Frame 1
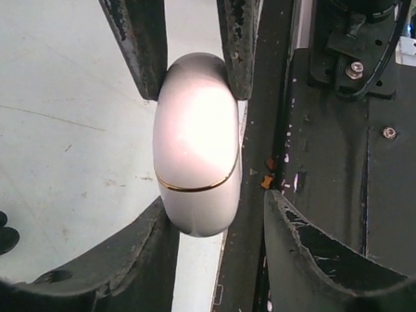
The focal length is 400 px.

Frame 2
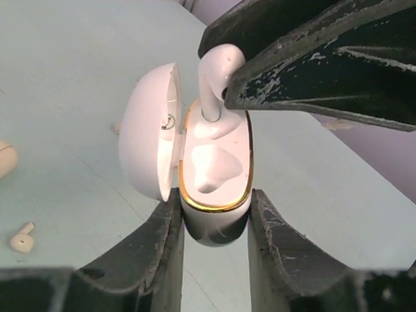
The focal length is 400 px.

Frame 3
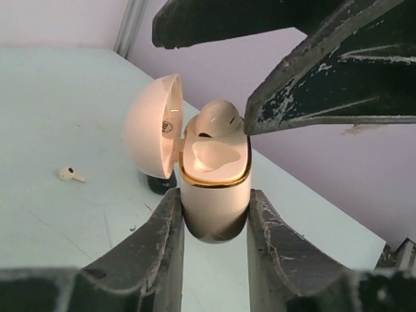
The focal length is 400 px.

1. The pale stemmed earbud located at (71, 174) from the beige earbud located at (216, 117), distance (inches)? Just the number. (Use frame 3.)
15.3
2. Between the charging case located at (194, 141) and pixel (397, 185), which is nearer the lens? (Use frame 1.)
charging case located at (194, 141)
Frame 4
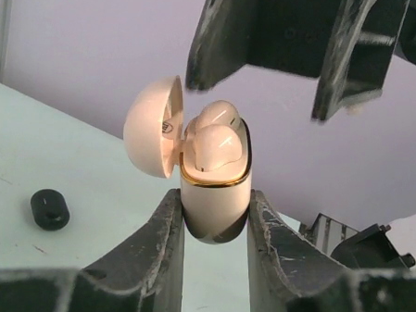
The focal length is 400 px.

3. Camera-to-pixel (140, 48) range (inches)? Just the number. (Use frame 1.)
4.0
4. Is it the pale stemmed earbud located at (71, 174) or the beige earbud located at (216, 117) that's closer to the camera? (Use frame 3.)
beige earbud
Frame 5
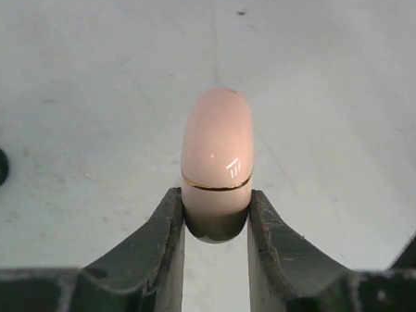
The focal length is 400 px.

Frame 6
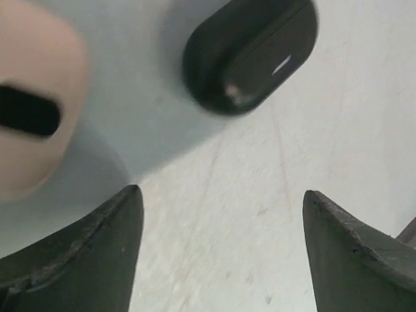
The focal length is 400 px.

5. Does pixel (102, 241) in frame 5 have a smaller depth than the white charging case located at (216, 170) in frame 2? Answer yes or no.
No
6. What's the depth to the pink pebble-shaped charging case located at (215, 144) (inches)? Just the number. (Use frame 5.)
4.7
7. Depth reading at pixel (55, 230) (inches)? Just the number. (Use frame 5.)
9.3
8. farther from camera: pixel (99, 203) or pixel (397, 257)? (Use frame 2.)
pixel (397, 257)
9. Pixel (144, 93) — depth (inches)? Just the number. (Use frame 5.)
11.4
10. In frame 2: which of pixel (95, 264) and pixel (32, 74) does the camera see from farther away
pixel (32, 74)
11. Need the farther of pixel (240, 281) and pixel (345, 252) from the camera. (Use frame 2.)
pixel (345, 252)
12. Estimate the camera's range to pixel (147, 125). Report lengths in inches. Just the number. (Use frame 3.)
4.5
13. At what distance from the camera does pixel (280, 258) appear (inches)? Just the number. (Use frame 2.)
3.3
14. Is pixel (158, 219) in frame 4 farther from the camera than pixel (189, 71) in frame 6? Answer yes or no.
No
